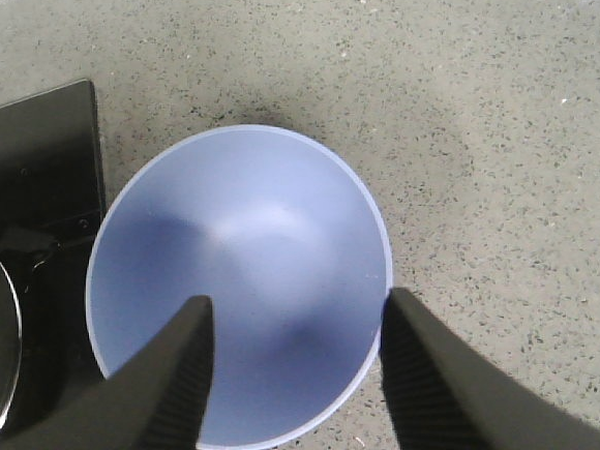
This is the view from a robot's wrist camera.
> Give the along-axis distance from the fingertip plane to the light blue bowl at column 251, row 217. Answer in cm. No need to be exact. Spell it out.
Nineteen centimetres.
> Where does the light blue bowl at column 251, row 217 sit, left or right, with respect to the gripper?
Left.
